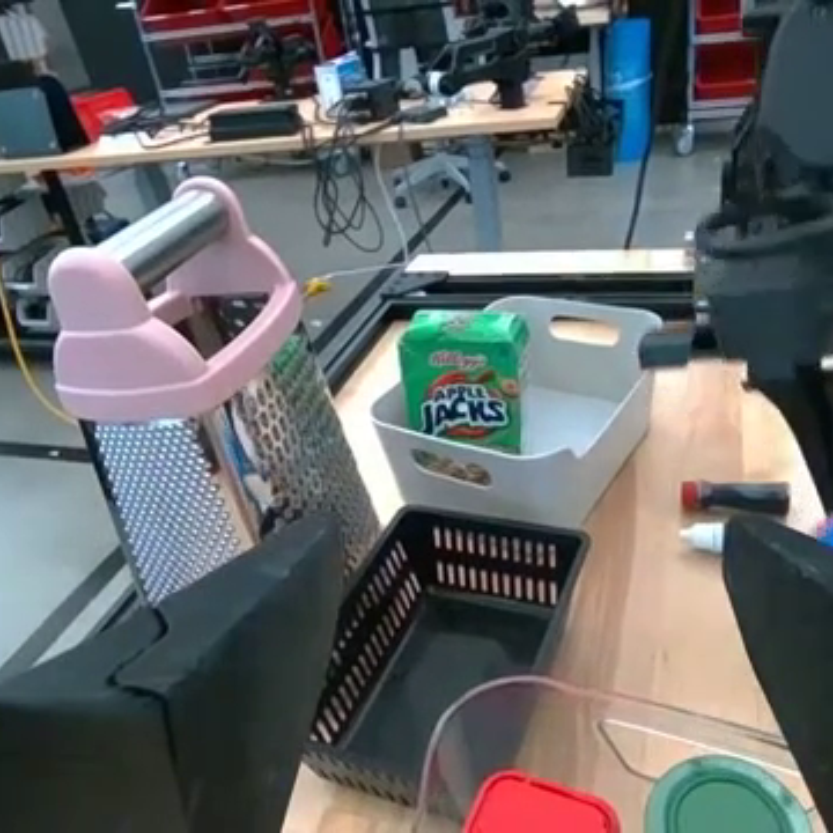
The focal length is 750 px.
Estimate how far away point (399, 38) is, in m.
3.357
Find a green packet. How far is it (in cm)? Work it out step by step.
Position in the image: (461, 348)
Edges: (401, 376), (524, 383)
Apparent size = √((524 − 401)² + (383 − 376)²) = 123 px
Physical size ≈ 7.8 cm
Distance = focal length × physical size / apparent size = 750 × 7.8 / 123 = 47.6 cm
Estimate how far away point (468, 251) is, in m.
3.276
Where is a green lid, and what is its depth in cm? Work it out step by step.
Position in the image: (713, 797)
Edges: (651, 794), (792, 794)
Apparent size = 792 − 651 = 141 px
Physical size ≈ 4.0 cm
Distance = focal length × physical size / apparent size = 750 × 4.0 / 141 = 21.3 cm
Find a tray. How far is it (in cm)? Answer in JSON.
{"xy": [586, 408], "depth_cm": 60.0}
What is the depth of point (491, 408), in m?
0.466
